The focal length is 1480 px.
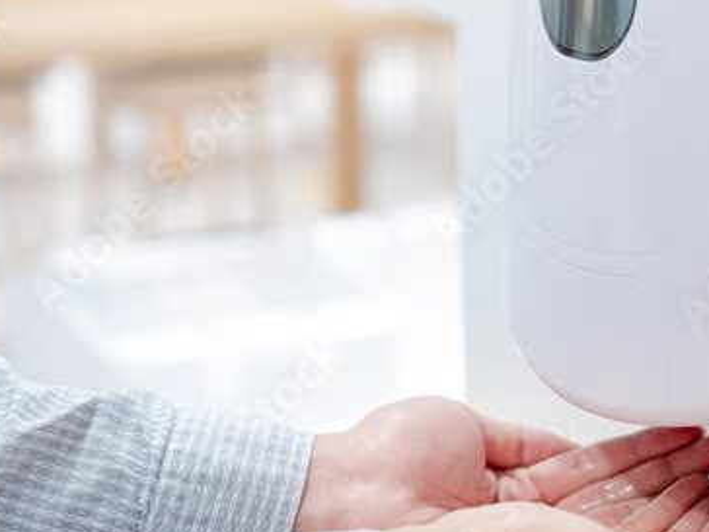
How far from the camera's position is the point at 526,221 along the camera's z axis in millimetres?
654

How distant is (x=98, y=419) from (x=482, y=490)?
0.65ft

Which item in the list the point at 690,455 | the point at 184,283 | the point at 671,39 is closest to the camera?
the point at 671,39

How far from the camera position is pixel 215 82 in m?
3.52

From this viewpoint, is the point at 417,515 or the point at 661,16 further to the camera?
the point at 417,515

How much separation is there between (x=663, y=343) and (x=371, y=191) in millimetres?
3795

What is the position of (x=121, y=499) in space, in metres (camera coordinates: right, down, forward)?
(-0.11, 0.11, 0.73)

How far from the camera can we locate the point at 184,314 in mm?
1316

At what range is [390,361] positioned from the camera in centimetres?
119

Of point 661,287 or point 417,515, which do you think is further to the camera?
point 417,515

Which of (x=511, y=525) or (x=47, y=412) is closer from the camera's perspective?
(x=511, y=525)

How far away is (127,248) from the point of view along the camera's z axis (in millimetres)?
1588

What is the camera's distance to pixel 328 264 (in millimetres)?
1489

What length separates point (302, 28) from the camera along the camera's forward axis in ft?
10.6

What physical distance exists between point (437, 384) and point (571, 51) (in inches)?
21.2

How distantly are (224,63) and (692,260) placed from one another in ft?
9.97

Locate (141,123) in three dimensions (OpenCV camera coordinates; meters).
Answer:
(-0.74, -0.50, 5.12)

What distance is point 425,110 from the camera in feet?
17.8

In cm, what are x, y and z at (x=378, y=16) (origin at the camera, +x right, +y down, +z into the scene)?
(6, -57, 336)

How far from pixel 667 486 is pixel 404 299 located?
684 millimetres

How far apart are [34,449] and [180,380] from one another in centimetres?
43

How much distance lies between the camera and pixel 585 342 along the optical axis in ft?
2.06

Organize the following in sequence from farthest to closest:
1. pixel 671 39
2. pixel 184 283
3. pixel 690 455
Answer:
pixel 184 283 → pixel 690 455 → pixel 671 39
